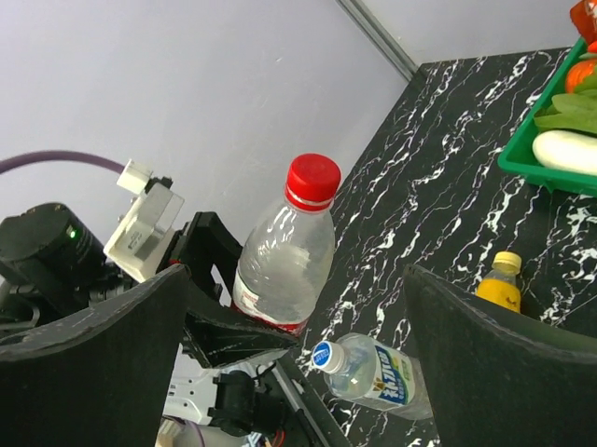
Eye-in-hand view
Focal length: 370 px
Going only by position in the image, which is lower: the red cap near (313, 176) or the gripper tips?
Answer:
the gripper tips
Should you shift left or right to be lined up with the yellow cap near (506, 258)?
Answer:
right
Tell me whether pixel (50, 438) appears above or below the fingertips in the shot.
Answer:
below
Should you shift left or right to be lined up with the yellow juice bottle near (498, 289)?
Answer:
right
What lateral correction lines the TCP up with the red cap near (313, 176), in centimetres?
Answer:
0.9 right
